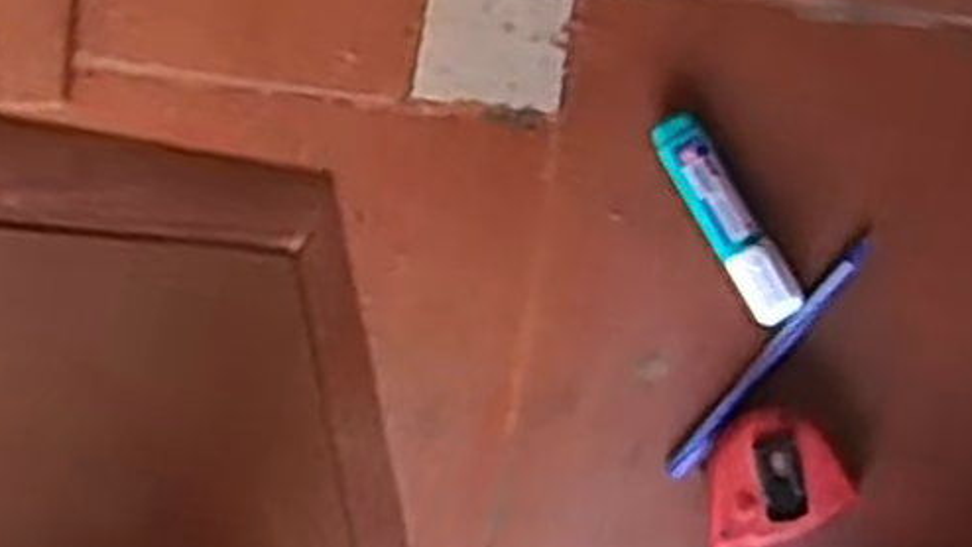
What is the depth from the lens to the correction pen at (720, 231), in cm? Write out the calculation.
Opposite edges: (664, 116), (787, 319)
Real span across the view ≈ 10.9 cm
Apparent span = sqrt((787 - 664)^2 + (319 - 116)^2) = 237 px
Focal length ≈ 1590 px
Depth = focal length * real span / apparent span = 1590 * 10.9 / 237 = 73.1 cm
